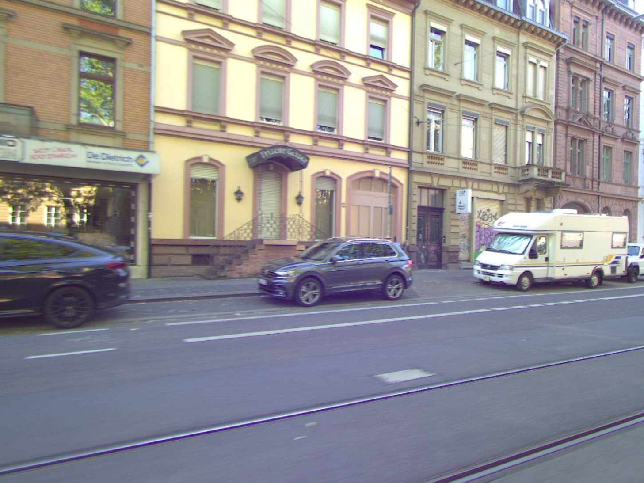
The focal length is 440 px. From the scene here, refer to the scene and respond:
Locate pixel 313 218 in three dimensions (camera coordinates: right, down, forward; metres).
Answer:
(-0.36, -0.94, 18.42)

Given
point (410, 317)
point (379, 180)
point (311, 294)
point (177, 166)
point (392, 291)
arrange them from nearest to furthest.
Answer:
point (410, 317)
point (311, 294)
point (392, 291)
point (177, 166)
point (379, 180)

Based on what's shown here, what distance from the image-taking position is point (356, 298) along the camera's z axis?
1190 centimetres

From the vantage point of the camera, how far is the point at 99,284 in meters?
8.57

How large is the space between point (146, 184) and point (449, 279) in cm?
1108

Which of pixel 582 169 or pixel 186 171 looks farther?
pixel 582 169

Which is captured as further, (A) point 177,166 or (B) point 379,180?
(B) point 379,180

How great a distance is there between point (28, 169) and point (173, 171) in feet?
13.3

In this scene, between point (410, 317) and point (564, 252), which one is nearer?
point (410, 317)

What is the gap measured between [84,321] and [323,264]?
5.28 m

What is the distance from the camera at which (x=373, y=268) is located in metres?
11.9

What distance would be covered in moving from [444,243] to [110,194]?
48.8 feet

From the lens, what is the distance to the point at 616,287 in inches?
594

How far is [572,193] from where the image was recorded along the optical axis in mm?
25932

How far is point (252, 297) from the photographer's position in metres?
11.7

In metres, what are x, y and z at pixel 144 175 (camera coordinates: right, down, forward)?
(-5.71, -2.06, 14.46)

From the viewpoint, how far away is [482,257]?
15589mm

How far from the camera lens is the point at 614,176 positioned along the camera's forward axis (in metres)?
28.3

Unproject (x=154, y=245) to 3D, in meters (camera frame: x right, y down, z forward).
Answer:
(-5.60, 0.13, 15.07)

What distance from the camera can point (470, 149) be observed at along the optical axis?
72.8 ft

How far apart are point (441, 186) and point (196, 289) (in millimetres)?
13620

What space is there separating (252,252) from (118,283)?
681 cm

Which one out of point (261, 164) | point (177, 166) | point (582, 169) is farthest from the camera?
point (582, 169)
